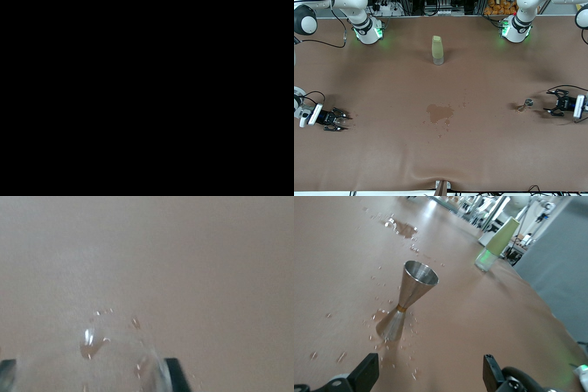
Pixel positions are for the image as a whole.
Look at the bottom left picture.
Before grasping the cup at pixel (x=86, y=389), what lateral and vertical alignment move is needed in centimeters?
0.3 centimeters left, 1.5 centimeters down
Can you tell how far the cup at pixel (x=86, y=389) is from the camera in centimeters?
roughly 17.3 centimeters
